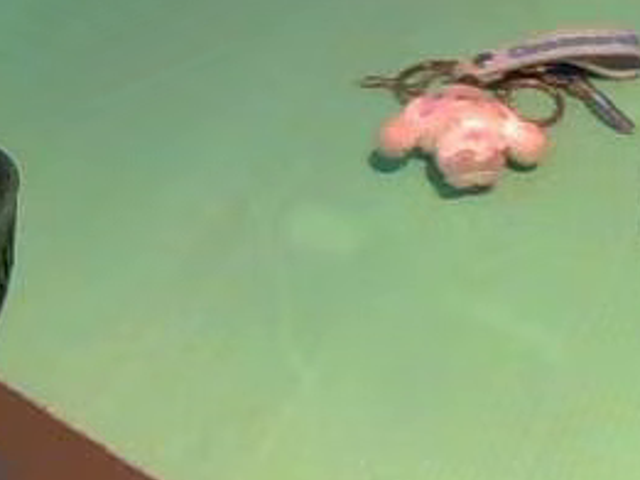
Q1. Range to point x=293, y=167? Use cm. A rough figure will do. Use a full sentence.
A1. Along the camera's viewing axis, point x=293, y=167 is 34cm out.

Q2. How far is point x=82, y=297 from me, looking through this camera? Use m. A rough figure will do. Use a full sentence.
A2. Point x=82, y=297 is at a depth of 0.32m.

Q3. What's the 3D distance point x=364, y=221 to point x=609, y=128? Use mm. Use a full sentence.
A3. In the real scene, point x=364, y=221 and point x=609, y=128 are separated by 90mm, point to point.

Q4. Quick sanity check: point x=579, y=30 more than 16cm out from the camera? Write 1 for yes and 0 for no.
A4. 1

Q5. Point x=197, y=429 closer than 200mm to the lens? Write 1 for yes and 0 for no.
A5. 0

